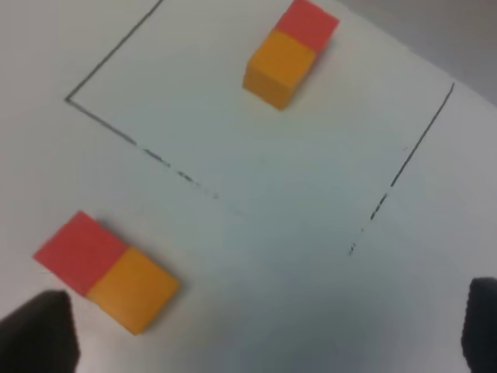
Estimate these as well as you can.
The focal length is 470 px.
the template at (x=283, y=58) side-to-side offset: 25 millimetres right
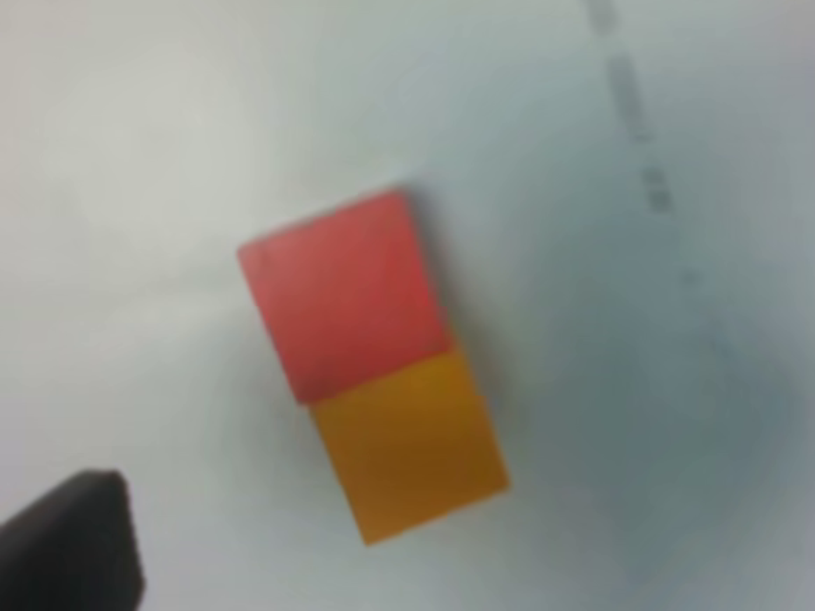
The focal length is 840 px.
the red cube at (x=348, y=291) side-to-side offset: 26 millimetres left
